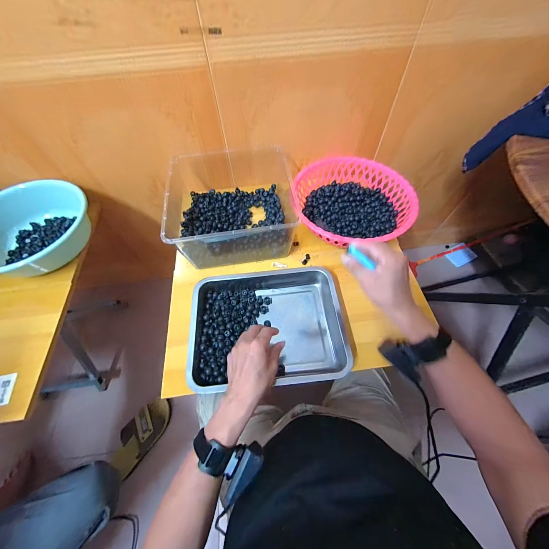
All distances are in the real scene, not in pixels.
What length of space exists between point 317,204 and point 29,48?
666mm

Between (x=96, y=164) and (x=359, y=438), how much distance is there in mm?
924

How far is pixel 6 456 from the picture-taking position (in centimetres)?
78.3

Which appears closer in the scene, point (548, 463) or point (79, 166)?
point (548, 463)

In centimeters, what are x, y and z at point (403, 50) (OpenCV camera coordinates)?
(28.7, -49.8, 52.9)

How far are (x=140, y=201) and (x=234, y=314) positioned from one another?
21.32 inches

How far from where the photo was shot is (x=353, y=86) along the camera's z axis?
1.913 ft

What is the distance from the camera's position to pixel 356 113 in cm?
63.3

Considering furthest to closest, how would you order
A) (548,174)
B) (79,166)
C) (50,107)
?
(79,166)
(50,107)
(548,174)

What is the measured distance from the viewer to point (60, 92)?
1.733 ft

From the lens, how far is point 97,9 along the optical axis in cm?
42.7

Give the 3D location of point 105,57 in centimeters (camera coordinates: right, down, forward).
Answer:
(-34.2, -44.0, 48.2)

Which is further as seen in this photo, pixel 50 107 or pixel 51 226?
pixel 51 226

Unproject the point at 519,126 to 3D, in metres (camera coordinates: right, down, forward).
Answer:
(0.553, -0.334, 0.537)

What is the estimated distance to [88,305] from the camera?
3.071ft

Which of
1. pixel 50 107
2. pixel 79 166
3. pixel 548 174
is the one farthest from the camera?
pixel 79 166

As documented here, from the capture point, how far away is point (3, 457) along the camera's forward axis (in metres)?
0.780

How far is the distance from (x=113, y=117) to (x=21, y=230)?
1.425 feet

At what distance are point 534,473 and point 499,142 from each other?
654 millimetres

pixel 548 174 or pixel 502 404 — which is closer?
pixel 502 404

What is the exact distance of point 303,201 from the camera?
662mm

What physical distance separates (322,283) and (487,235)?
3.711ft

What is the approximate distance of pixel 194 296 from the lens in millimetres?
521
